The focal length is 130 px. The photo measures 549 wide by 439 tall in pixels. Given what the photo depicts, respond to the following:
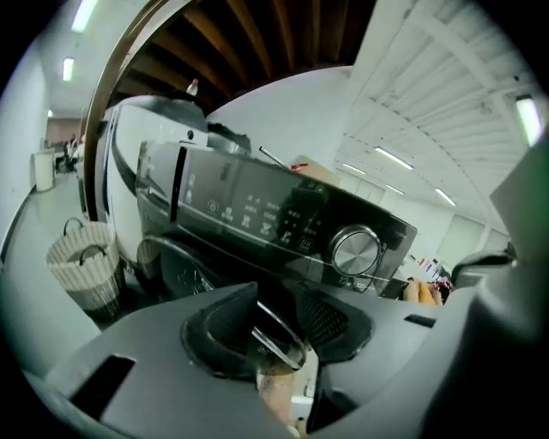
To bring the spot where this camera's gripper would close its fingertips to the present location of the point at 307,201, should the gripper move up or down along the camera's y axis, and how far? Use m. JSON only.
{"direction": "up", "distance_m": 0.073}

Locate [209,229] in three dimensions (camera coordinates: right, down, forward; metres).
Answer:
(-0.100, 0.016, 0.184)

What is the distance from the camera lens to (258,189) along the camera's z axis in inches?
6.08

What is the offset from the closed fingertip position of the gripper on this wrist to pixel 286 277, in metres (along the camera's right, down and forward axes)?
(0.007, 0.031, 0.068)

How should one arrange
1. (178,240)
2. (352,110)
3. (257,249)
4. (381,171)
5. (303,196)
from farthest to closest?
(381,171) → (352,110) → (178,240) → (257,249) → (303,196)

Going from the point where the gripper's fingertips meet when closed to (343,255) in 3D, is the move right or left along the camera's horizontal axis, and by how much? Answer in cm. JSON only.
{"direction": "right", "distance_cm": 7.1}

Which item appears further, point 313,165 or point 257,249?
point 313,165

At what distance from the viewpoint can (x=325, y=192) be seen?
14.2 centimetres

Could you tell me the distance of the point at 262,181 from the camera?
0.152m

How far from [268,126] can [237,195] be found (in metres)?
1.599

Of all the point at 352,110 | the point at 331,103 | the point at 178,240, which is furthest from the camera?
the point at 352,110

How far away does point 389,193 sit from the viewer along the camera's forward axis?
276.2 centimetres

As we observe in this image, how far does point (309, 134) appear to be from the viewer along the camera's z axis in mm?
1323

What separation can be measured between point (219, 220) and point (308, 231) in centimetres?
12.3

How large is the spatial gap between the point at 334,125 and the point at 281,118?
639 millimetres

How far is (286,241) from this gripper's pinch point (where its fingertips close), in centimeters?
5.9

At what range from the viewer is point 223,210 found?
0.559ft

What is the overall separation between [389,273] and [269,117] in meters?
1.749

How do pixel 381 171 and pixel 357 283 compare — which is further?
pixel 381 171

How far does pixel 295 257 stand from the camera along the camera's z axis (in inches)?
6.58

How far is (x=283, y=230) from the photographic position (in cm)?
16.0

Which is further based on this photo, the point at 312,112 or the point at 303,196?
the point at 312,112

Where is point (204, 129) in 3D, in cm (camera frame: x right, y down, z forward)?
(-42.3, -53.7, 62.2)

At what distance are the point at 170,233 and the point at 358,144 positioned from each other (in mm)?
3878

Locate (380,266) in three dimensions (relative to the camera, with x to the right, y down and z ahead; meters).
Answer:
(0.154, 0.070, 0.154)

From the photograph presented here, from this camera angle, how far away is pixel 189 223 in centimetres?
19.2

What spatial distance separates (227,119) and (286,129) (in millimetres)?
782
